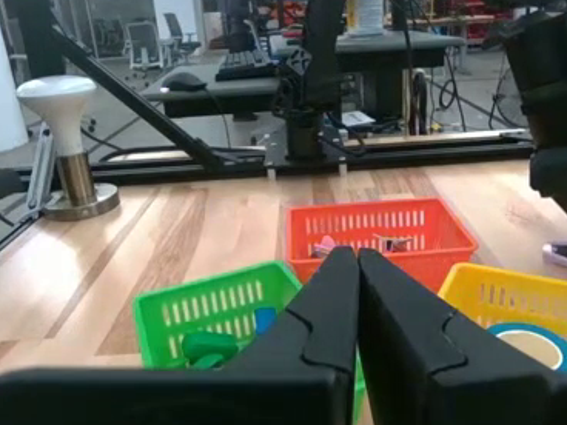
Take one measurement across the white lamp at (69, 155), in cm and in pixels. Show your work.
True size ~ 17.9 cm
Edge pixels: (53, 78), (83, 218)
Size in pixels = sqrt((83 - 53)**2 + (218 - 78)**2) = 143 px
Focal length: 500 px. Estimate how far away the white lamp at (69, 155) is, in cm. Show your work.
Depth = focal length * true size / size in pixels = 500 * 17.9 / 143 = 62.6 cm
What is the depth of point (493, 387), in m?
0.04
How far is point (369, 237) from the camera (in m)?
0.49
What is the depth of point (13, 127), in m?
3.42
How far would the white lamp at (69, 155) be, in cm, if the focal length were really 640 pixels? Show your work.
Depth = focal length * true size / size in pixels = 640 * 17.9 / 143 = 80.1 cm
